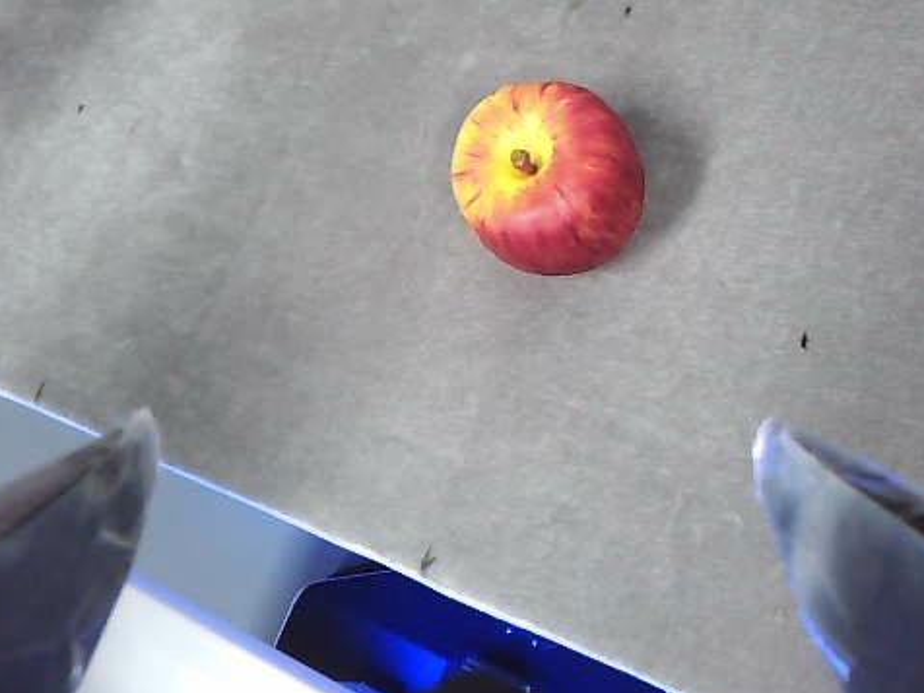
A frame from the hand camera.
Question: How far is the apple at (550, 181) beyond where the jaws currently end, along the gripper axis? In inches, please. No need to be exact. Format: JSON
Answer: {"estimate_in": 7}

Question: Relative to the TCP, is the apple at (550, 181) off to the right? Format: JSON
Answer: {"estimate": true}

